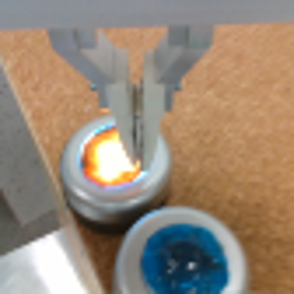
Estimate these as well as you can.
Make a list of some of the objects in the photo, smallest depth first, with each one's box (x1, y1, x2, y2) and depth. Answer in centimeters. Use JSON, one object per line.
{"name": "white jar with blue gel", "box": [116, 206, 248, 294], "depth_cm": 18.1}
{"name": "silver metal can", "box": [112, 206, 248, 294], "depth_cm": 18.2}
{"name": "silver metal can", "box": [60, 116, 172, 228], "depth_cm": 20.9}
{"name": "gray metal block", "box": [0, 70, 56, 224], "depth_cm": 148.9}

